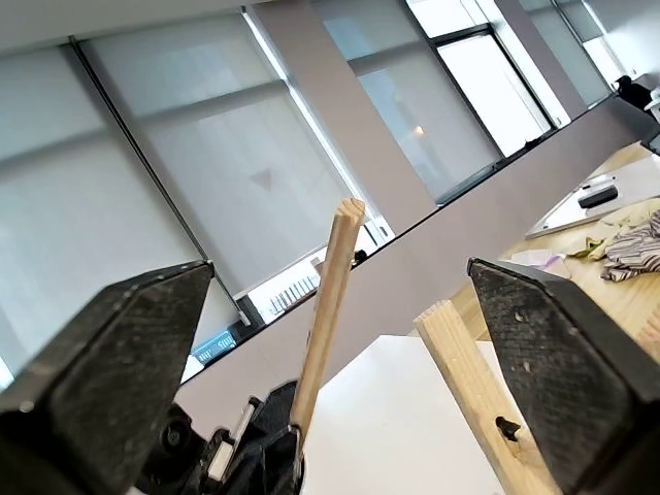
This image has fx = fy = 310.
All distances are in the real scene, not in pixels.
Query: Estimate the distance that separates the point at x=516, y=273 and the point at x=528, y=383.
Result: 2.6 cm
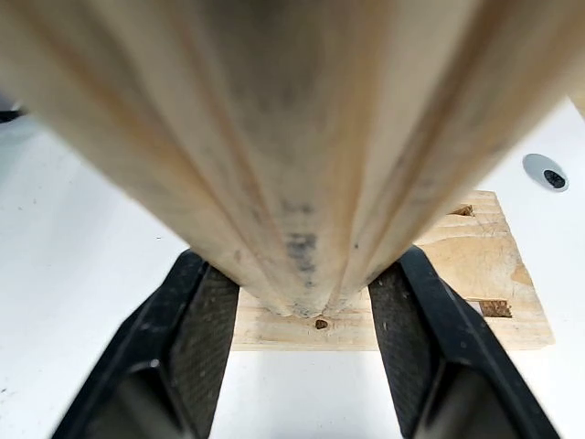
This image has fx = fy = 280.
Query: Estimate the distance that separates the point at x=303, y=273 and the point at x=105, y=104.
1) 7.2 cm
2) 5.0 cm
3) 3.5 cm
4) 10.4 cm
Result: 2
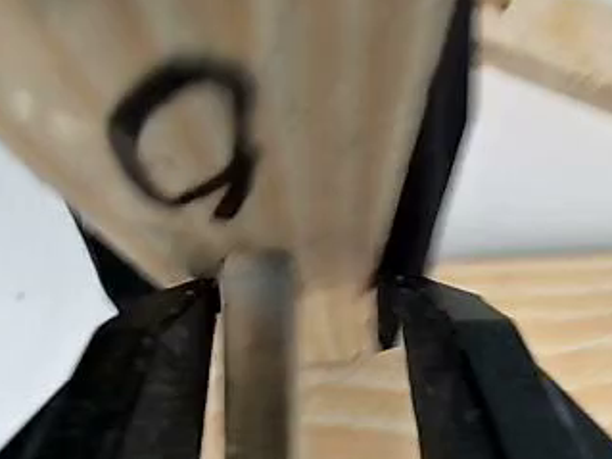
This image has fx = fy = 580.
Query: Estimate the distance that separates the point at x=263, y=260 and the point at x=240, y=333.
Result: 1.3 cm
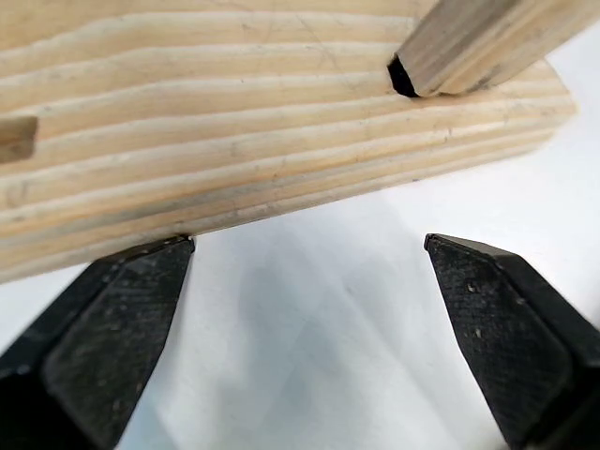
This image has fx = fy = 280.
Query: Estimate the distance that separates the point at x=325, y=85 and the point at x=291, y=406.
1) 5.4 cm
2) 19.8 cm
3) 10.3 cm
Result: 3
